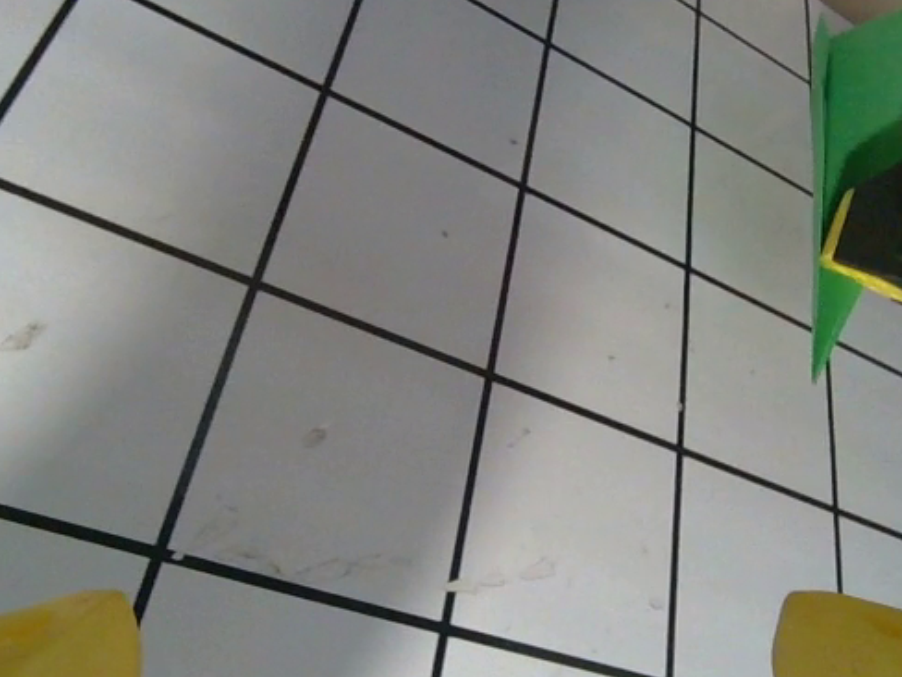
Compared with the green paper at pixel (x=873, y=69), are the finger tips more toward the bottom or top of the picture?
bottom
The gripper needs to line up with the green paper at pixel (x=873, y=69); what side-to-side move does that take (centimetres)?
19.6 centimetres right
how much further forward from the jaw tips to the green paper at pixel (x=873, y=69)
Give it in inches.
11.5 inches
